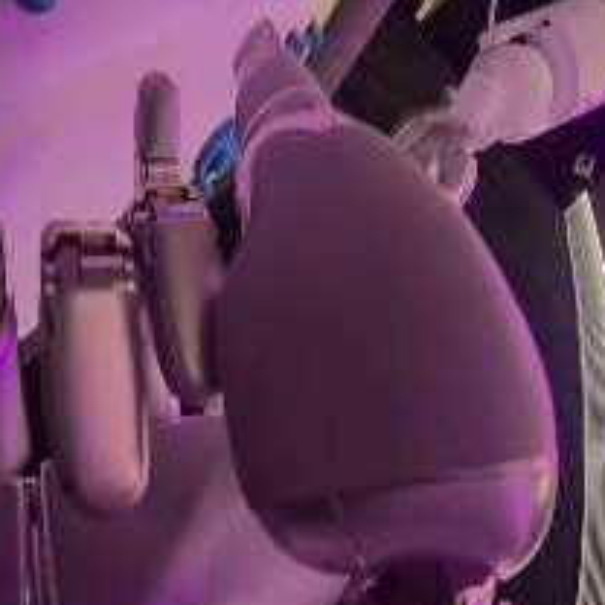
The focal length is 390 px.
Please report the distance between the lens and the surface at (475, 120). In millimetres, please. Close to 387 millimetres.
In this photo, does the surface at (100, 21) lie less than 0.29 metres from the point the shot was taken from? yep
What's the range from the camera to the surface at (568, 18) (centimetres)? It's roughly 34.2 centimetres from the lens.
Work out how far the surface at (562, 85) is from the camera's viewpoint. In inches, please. It's roughly 14.2 inches from the lens.
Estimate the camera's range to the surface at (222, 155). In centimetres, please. The camera is 35.0 centimetres from the surface at (222, 155).
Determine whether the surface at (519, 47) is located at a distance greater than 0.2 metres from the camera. yep
